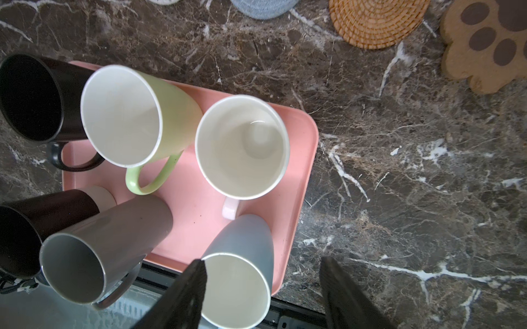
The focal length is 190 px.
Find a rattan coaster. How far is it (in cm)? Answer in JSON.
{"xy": [372, 24], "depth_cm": 20.9}
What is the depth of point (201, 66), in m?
0.249
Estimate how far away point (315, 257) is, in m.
0.276
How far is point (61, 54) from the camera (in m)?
0.276
